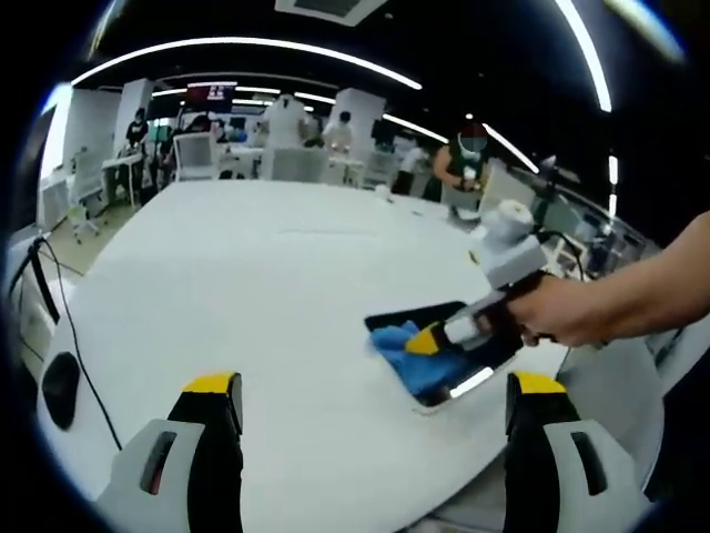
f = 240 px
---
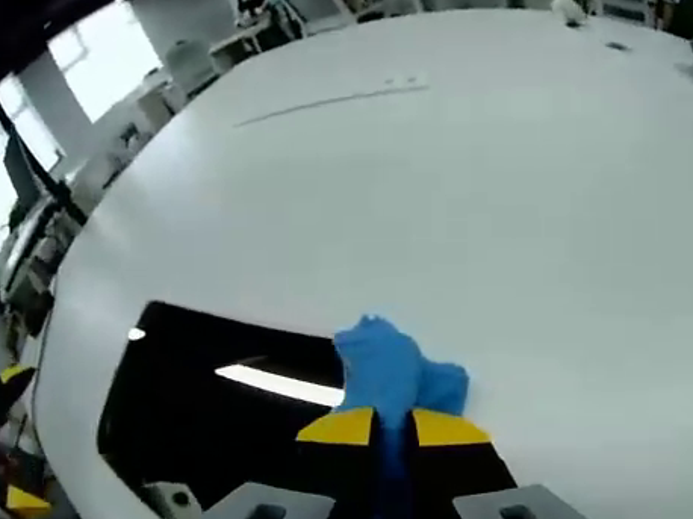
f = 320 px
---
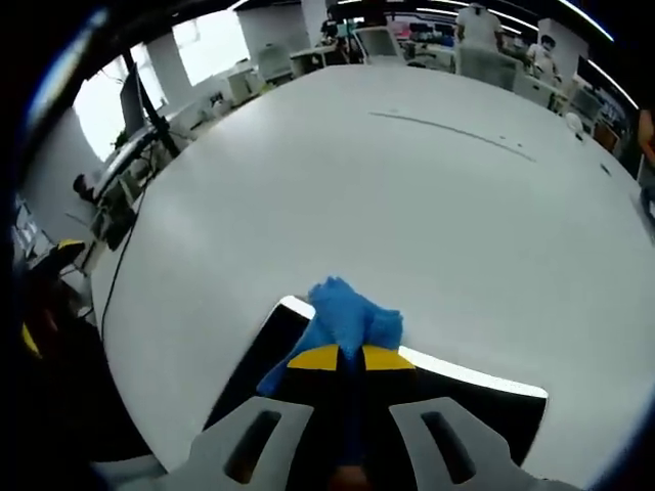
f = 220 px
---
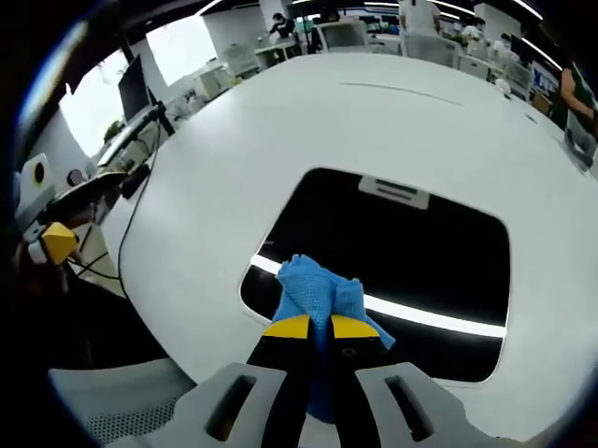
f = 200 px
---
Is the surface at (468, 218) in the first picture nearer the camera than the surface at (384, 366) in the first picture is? No
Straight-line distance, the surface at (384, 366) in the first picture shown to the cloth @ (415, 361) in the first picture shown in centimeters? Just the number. 3.9
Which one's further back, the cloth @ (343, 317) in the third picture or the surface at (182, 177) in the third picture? surface at (182, 177) in the third picture
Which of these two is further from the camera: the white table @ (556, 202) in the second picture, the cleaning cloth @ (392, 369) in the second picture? white table
